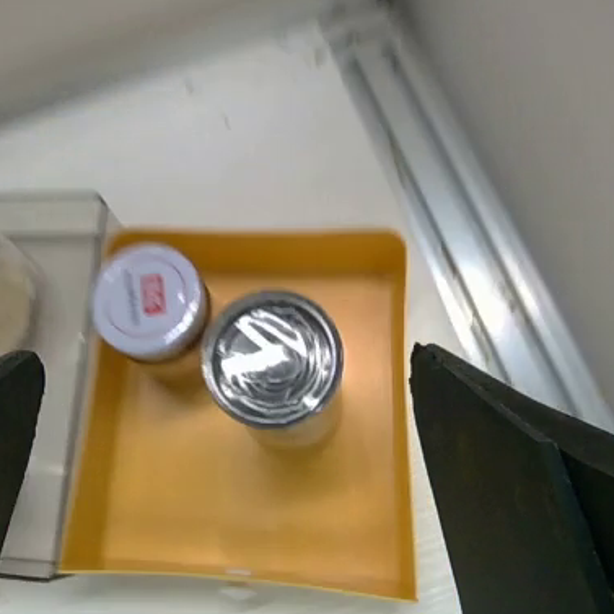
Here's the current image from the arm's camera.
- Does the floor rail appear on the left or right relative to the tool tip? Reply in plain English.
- Relative to the end effector, the floor rail falls on the right.
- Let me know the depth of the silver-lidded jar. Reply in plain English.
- The distance from the camera to the silver-lidded jar is 28.3 cm.
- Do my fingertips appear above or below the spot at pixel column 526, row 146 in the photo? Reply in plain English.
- In the photo, the fingertips are below the spot at pixel column 526, row 146.
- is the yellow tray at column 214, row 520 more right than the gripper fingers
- No
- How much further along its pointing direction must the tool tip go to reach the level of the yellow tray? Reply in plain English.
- Moving straight along its axis, the tool tip reaches the level of the yellow tray after 5.6 cm.
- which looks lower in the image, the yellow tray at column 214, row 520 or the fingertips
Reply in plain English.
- The yellow tray at column 214, row 520 is lower in the image.
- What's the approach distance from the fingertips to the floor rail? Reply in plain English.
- Along the tool axis, the floor rail sits beyond the tool tip by 22.7 cm.
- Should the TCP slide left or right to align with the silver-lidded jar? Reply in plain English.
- The silver-lidded jar is positioned to the gripper's right.
